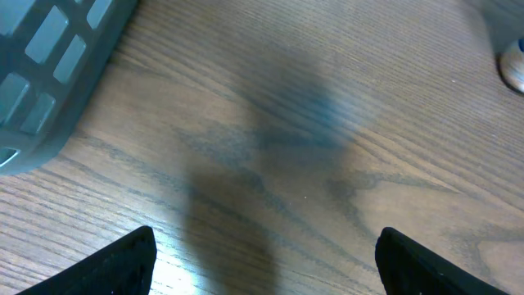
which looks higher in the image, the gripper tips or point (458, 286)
the gripper tips

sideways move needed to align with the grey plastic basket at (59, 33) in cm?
10.2 left

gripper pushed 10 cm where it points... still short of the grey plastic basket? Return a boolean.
false

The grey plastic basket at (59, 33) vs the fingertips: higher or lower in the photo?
higher

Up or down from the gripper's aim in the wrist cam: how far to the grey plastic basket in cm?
6.6 up

